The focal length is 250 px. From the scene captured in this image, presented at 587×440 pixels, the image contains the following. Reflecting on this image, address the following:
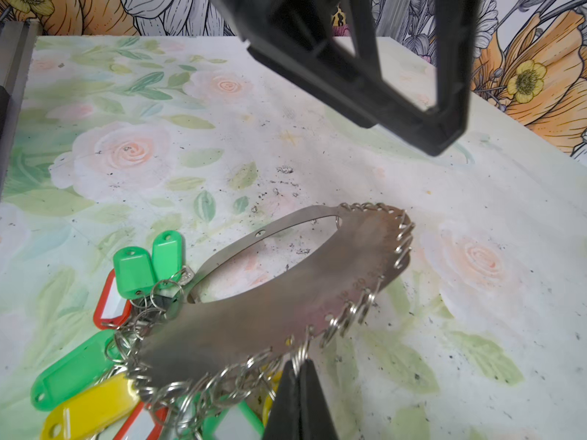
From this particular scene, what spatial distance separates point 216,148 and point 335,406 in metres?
0.257

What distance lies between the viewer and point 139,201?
0.228 metres

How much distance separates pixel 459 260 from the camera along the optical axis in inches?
9.22

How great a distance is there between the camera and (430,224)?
0.852 ft

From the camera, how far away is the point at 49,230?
0.655ft

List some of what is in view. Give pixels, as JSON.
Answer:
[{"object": "large flat brownish-grey oval keyring", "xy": [258, 323]}, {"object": "small silver wire ring", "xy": [297, 352]}]

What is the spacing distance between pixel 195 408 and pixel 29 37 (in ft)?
1.807

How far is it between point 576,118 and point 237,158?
1.836 feet

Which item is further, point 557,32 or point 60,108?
point 557,32

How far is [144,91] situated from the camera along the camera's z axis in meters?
0.338

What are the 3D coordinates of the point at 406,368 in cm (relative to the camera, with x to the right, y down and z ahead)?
(8.1, 9.9, 16.9)

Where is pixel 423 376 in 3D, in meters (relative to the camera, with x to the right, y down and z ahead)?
(0.092, 0.103, 0.167)

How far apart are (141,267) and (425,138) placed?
0.594 ft

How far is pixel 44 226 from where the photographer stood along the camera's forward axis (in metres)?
0.201

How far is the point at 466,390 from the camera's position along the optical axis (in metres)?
0.165

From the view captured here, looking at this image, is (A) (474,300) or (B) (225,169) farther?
(B) (225,169)

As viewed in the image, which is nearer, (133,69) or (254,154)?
(254,154)

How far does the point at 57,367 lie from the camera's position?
135 mm
